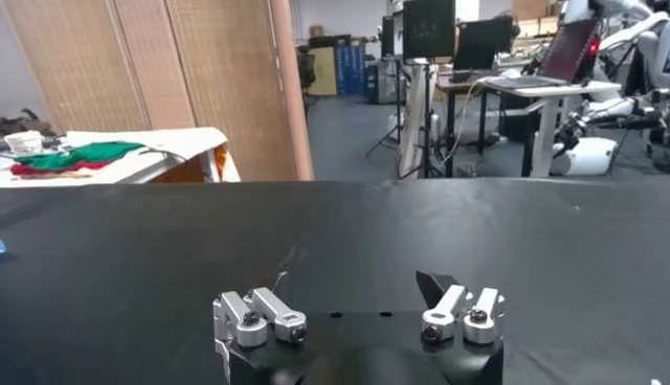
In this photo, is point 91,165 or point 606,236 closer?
point 606,236

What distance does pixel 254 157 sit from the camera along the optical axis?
2.054m

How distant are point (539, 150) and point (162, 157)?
1.585 meters

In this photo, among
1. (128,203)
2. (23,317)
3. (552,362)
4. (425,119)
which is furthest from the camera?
(425,119)

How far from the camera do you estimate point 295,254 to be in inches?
16.50

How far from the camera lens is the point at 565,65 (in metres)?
1.502

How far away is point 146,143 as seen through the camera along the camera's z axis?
107.7 cm

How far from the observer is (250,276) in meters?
0.386

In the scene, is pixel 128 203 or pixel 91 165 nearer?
pixel 128 203

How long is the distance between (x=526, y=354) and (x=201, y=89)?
193.5 cm

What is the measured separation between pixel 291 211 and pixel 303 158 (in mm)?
1237

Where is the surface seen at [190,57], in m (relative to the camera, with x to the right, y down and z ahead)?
(-0.761, -0.730, 1.770)

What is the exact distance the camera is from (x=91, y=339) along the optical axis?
1.047 ft

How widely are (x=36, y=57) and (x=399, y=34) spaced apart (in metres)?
2.443

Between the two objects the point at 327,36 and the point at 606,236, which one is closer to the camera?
the point at 606,236

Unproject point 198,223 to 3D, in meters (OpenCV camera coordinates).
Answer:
(-0.213, 0.038, 0.527)

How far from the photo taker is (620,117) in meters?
1.226

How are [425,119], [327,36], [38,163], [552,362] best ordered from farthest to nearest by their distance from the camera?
1. [327,36]
2. [425,119]
3. [38,163]
4. [552,362]

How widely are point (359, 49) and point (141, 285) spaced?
6.020 metres

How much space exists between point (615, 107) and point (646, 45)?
279 mm

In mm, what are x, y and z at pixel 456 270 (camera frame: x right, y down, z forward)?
(124, 74, 357)

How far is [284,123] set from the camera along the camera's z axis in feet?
6.684

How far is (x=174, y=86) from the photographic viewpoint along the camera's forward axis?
1.851 metres
